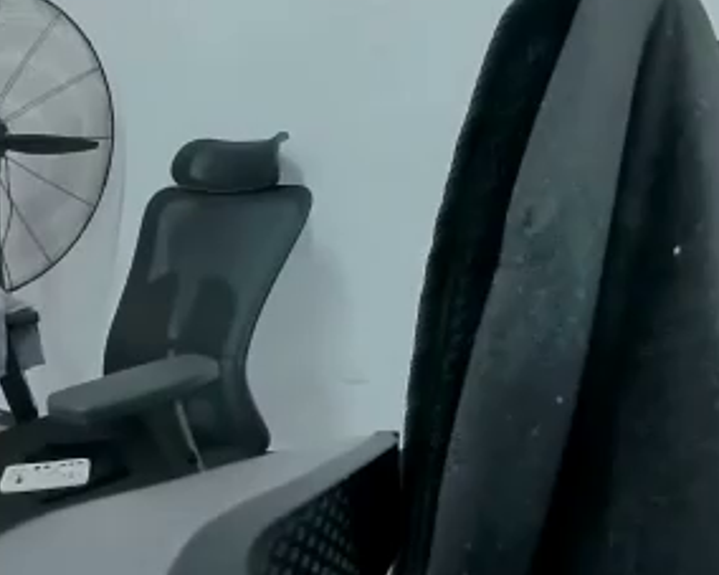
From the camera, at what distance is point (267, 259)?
34.86 inches

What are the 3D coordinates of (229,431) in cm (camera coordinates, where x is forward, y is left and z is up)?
(80.4, 27.1, -28.2)

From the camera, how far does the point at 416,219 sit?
105.5cm

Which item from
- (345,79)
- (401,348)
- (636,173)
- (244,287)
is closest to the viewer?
(636,173)

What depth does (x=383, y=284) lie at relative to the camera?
1.111 metres

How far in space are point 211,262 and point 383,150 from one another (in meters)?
0.509

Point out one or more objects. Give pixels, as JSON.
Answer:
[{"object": "bag", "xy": [596, 452]}]

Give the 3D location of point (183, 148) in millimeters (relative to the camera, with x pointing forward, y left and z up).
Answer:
(1063, 495, 356)

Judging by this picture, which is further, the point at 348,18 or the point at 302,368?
the point at 302,368

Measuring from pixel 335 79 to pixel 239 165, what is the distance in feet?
1.112

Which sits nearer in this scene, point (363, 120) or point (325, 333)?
point (363, 120)

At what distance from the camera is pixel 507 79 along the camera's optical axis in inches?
3.42

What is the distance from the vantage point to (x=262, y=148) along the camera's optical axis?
3.150 ft

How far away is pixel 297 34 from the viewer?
1.002 m

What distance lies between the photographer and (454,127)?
98.0 centimetres

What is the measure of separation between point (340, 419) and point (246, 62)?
106.7 centimetres

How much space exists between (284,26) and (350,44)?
0.655 feet

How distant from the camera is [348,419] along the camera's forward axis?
1228mm
